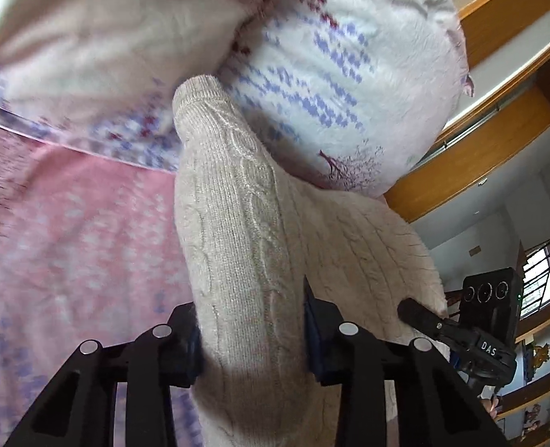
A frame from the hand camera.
- pixel of the sweater: column 241, row 239
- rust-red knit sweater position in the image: Not in this picture.
- pink bedsheet pixel: column 53, row 248
- closer: the spot at pixel column 230, row 46 or the spot at pixel column 216, row 275: spot at pixel column 216, row 275
